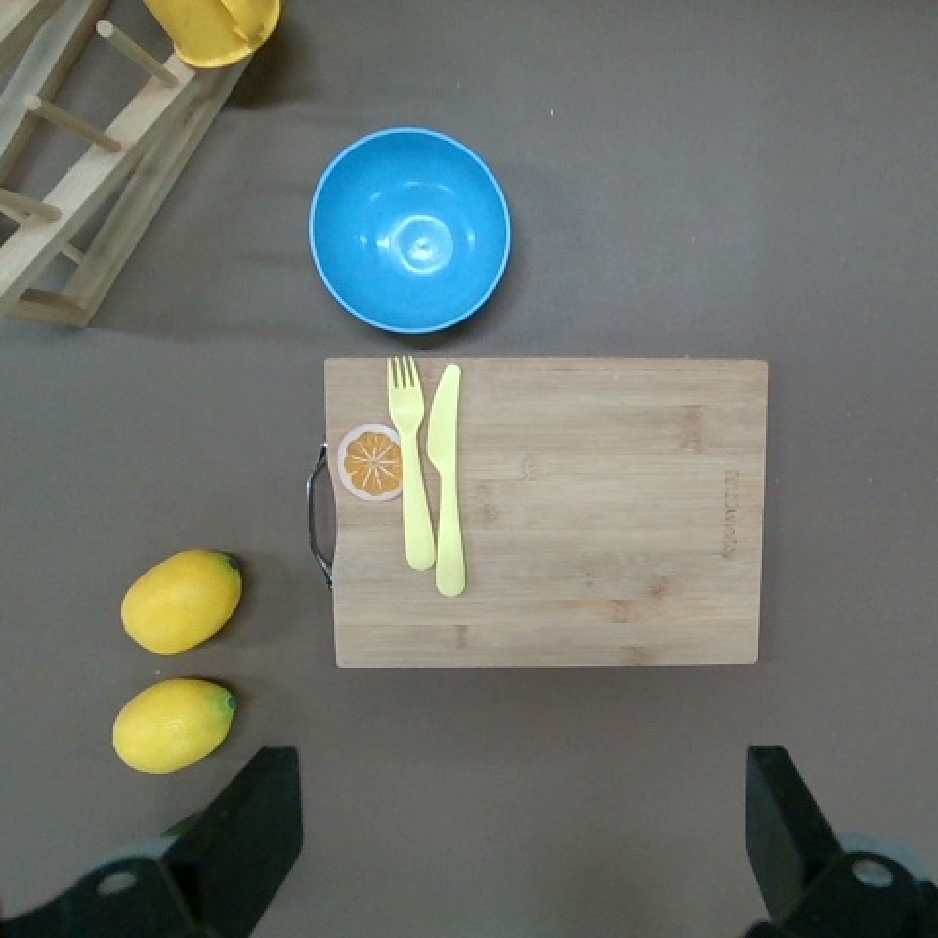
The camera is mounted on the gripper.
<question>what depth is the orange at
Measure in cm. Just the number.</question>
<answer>55.5</answer>
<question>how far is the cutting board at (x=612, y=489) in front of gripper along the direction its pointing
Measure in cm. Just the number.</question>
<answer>40.9</answer>
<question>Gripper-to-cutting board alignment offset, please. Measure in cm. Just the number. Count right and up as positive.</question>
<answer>(3.9, 1.7)</answer>
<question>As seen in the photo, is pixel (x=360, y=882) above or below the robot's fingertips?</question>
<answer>below</answer>
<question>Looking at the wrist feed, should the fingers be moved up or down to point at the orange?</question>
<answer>up</answer>
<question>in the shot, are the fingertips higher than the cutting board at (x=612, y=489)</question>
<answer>no</answer>
